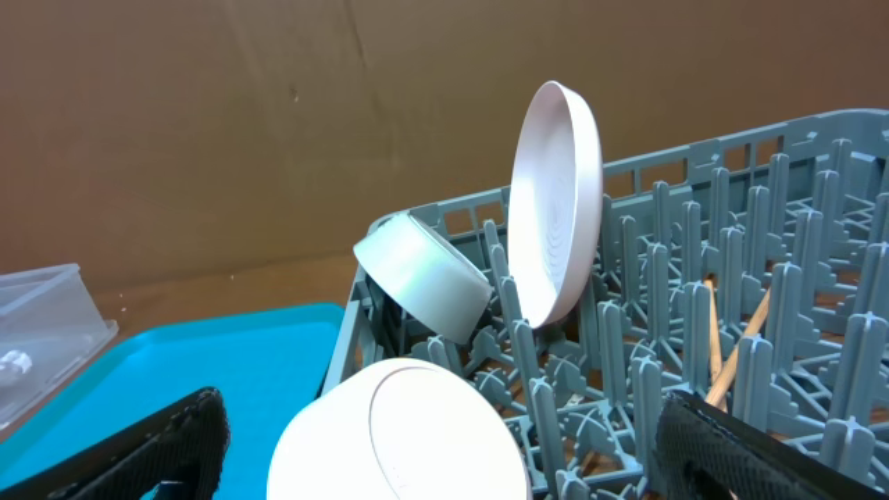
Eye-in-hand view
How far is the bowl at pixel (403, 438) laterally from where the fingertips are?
15 millimeters to the left

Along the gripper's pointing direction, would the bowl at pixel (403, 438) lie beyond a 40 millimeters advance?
yep

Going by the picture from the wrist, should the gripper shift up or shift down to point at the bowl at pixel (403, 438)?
down

